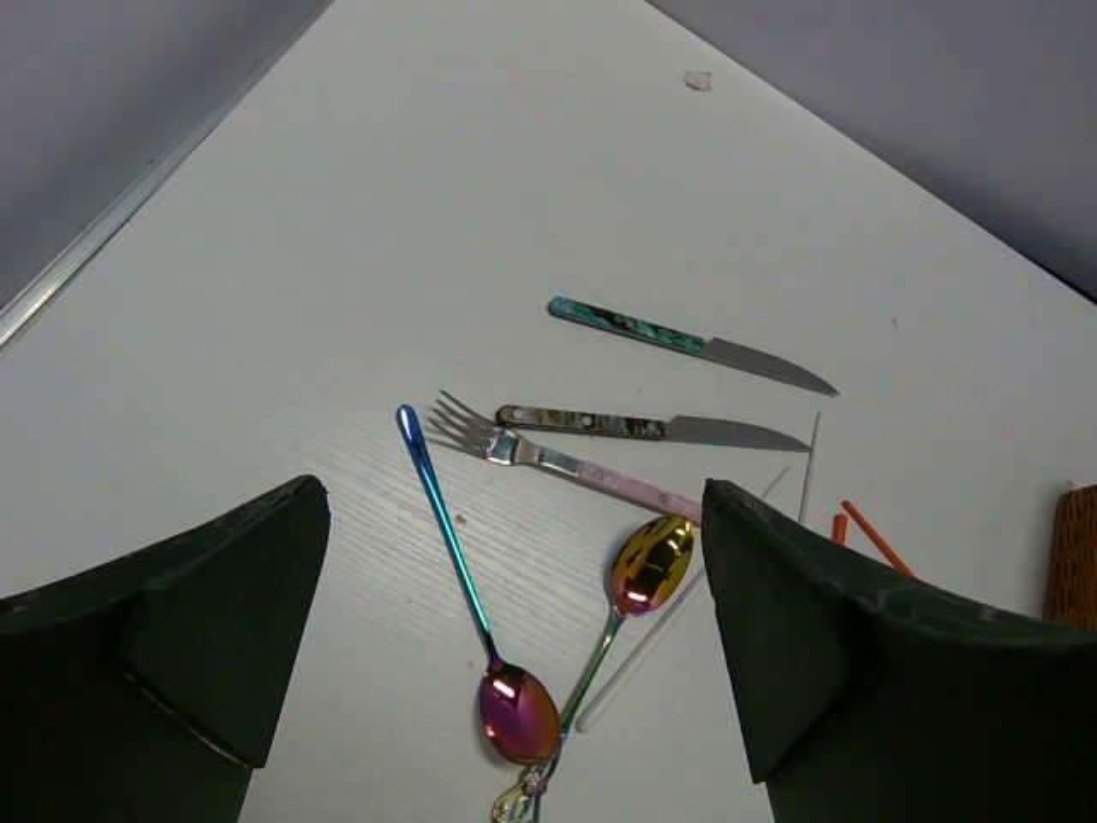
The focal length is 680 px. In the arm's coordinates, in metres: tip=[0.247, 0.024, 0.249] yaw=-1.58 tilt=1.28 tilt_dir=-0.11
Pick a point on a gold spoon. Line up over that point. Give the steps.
Gold spoon: at (653, 558)
Where the gripper would land: (372, 604)
Error right in the image ≈ 0.154 m
Error up in the image ≈ 0.030 m
Image right, in the arm's axes = (cos(yaw), sin(yaw)) = (cos(-1.58), sin(-1.58)) = (-0.009, -1.000)
Image up, in the arm's axes = (-sin(yaw), cos(yaw)) = (1.000, -0.009)
Move = error right * image right + error up * image up = 0.154 * (-0.009, -1.000) + 0.030 * (1.000, -0.009) = (0.029, -0.154) m
Target = tip + move = (0.247, 0.024) + (0.029, -0.154) = (0.276, -0.130) m
Distance to move = sqrt(0.029^2 + (-0.154)^2) = 0.157 m
Lined up before the move (within 0.02 m)? 0.157 >= 0.02, so no
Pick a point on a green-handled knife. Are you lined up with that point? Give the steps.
Green-handled knife: at (725, 352)
Where the gripper would land: (372, 604)
Error right in the image ≈ 0.232 m
Error up in the image ≈ 0.187 m
Image right, in the arm's axes = (cos(yaw), sin(yaw)) = (cos(-1.58), sin(-1.58)) = (-0.009, -1.000)
Image up, in the arm's axes = (-sin(yaw), cos(yaw)) = (1.000, -0.009)
Move = error right * image right + error up * image up = 0.232 * (-0.009, -1.000) + 0.187 * (1.000, -0.009) = (0.185, -0.234) m
Target = tip + move = (0.247, 0.024) + (0.185, -0.234) = (0.432, -0.210) m
Distance to move = sqrt(0.185^2 + (-0.234)^2) = 0.298 m
Lined up (within 0.02 m)? 0.298 >= 0.02, so no
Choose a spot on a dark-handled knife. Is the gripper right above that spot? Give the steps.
Dark-handled knife: at (683, 429)
Where the gripper would land: (372, 604)
Error right in the image ≈ 0.193 m
Error up in the image ≈ 0.123 m
Image right, in the arm's axes = (cos(yaw), sin(yaw)) = (cos(-1.58), sin(-1.58)) = (-0.009, -1.000)
Image up, in the arm's axes = (-sin(yaw), cos(yaw)) = (1.000, -0.009)
Move = error right * image right + error up * image up = 0.193 * (-0.009, -1.000) + 0.123 * (1.000, -0.009) = (0.121, -0.194) m
Target = tip + move = (0.247, 0.024) + (0.121, -0.194) = (0.368, -0.170) m
Distance to move = sqrt(0.121^2 + (-0.194)^2) = 0.229 m
Lined up (within 0.02 m)? 0.229 >= 0.02, so no
